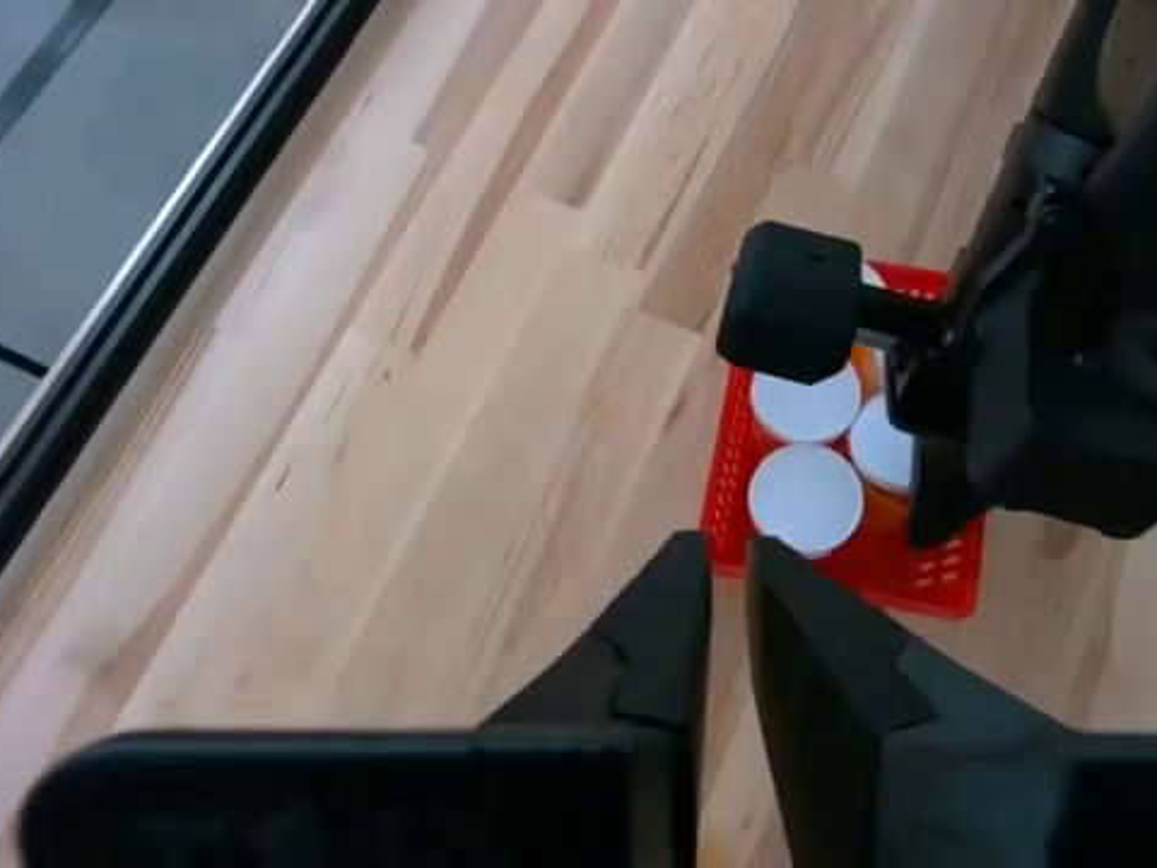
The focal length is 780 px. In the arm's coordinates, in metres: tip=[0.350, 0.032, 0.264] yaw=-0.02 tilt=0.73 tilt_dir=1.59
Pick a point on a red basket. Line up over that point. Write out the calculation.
Red basket: pixel (917, 579)
Where the gripper would land: (709, 698)
Error right in the picture ~ 0.083 m
Error up in the picture ~ 0.042 m
Picture right, in the arm's axes = (cos(yaw), sin(yaw)) = (cos(-0.02), sin(-0.02)) = (1.000, -0.020)
Picture up, in the arm's axes = (-sin(yaw), cos(yaw)) = (0.020, 1.000)
Move = error right * picture right + error up * picture up = 0.083 * (1.000, -0.020) + 0.042 * (0.020, 1.000) = (0.084, 0.040) m
New position = tip + move = (0.350, 0.032) + (0.084, 0.040) = (0.434, 0.072) m
Distance to move = sqrt(0.084**2 + 0.040**2) = 0.093 m
Lined up already (within 0.02 m)? 0.093 >= 0.02, so no
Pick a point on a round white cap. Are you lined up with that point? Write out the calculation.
Round white cap: pixel (890, 466)
Where the gripper would land: (709, 698)
Error right in the picture ~ 0.072 m
Error up in the picture ~ 0.082 m
Picture right, in the arm's axes = (cos(yaw), sin(yaw)) = (cos(-0.02), sin(-0.02)) = (1.000, -0.020)
Picture up, in the arm's axes = (-sin(yaw), cos(yaw)) = (0.020, 1.000)
Move = error right * picture right + error up * picture up = 0.072 * (1.000, -0.020) + 0.082 * (0.020, 1.000) = (0.074, 0.081) m
New position = tip + move = (0.350, 0.032) + (0.074, 0.081) = (0.424, 0.113) m
Distance to move = sqrt(0.074**2 + 0.081**2) = 0.110 m
Lined up (within 0.02 m)? 0.110 >= 0.02, so no
